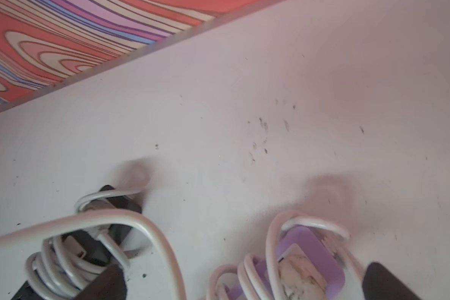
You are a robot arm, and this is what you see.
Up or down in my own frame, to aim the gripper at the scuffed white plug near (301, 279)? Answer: Down
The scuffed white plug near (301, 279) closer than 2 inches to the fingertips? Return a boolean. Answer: False
